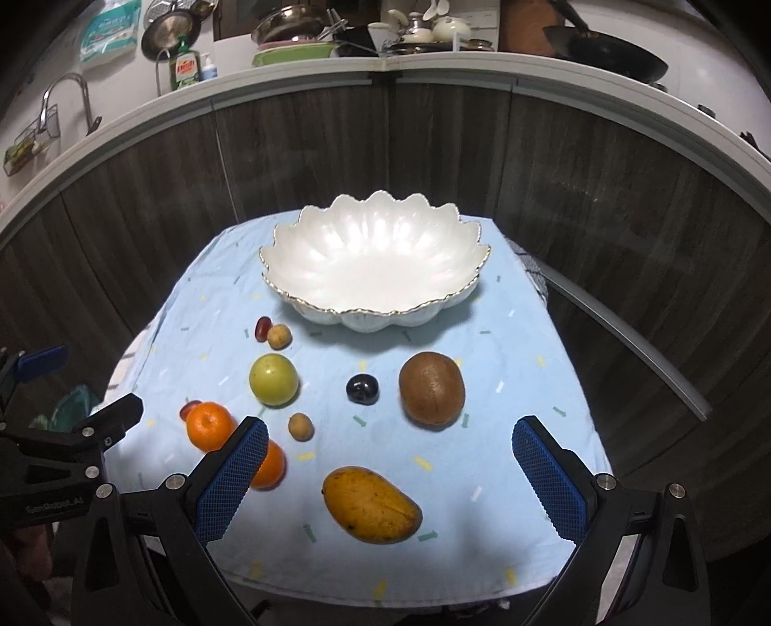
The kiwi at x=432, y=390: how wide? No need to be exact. 2 inches
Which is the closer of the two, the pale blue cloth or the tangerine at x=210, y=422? the pale blue cloth
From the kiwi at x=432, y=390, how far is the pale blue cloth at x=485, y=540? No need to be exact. 5 inches
